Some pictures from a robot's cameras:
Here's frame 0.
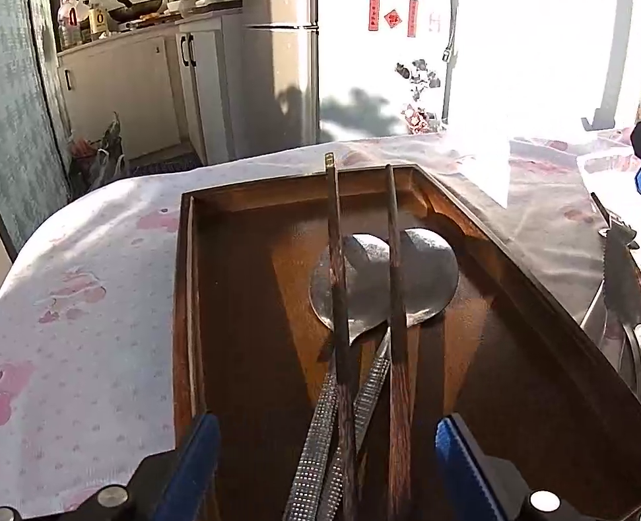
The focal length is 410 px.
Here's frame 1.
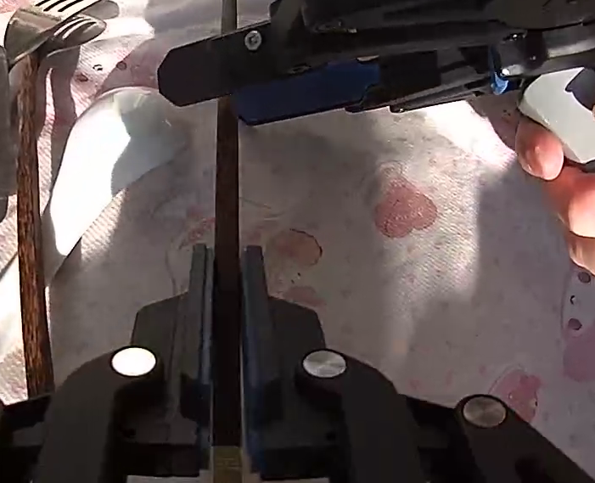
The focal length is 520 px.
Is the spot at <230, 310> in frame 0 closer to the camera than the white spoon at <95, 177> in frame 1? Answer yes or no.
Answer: no
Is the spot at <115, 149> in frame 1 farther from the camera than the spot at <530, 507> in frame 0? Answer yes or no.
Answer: yes
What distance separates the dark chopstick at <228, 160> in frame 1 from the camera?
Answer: 151 millimeters
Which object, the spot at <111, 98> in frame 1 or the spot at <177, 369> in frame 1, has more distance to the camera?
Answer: the spot at <111, 98> in frame 1
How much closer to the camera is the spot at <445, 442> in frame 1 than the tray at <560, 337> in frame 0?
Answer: 90 millimeters
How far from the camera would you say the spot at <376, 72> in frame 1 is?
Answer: 189 millimeters
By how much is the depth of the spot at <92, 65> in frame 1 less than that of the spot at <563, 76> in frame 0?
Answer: 630 millimeters
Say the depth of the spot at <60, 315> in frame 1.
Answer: 149 millimeters
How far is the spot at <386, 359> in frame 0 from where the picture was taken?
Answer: 166 millimeters
